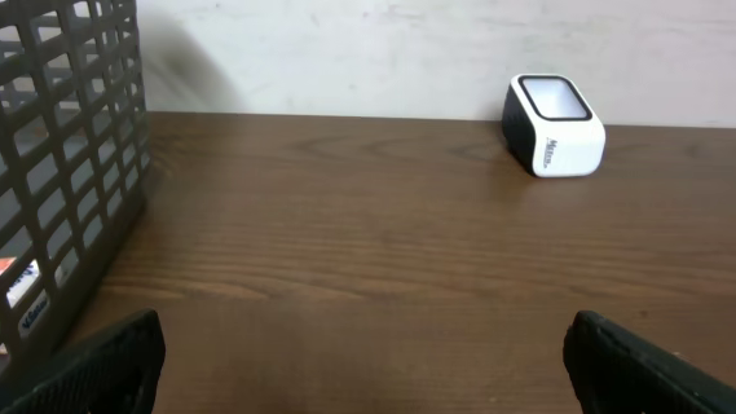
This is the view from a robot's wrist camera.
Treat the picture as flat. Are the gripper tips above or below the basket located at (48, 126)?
below
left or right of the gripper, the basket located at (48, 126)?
left
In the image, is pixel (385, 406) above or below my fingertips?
below
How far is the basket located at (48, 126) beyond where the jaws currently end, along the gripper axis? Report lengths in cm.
14.0 centimetres
